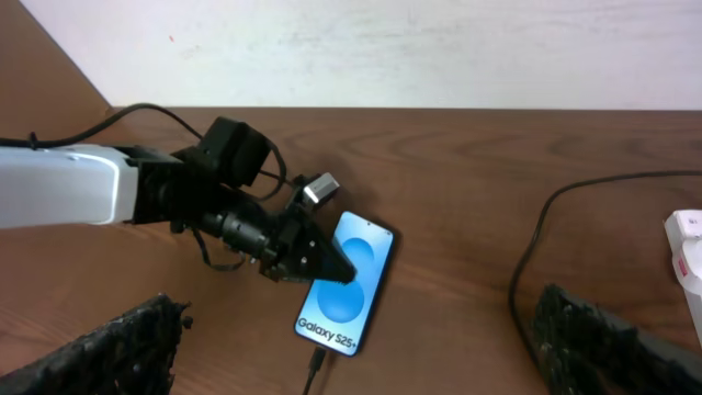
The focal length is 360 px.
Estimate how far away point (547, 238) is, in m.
0.433
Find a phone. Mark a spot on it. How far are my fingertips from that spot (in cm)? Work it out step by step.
Where the fingertips would meet: at (347, 326), depth ≈ 9.5 cm
Phone: at (337, 306), depth ≈ 40.0 cm
Forward = object depth - fingertip depth = 40.0 - 9.5 = 30.5 cm
Right of the fingertips ≈ -1.2 cm
Down from the fingertips ≈ 9.0 cm
Straight-line distance = sqrt(forward^2 + right^2 + down^2) = sqrt(30.5^2 + (-1.2)^2 + 9.0^2) = 31.8 cm
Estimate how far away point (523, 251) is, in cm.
43.0
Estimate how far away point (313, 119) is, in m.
0.710
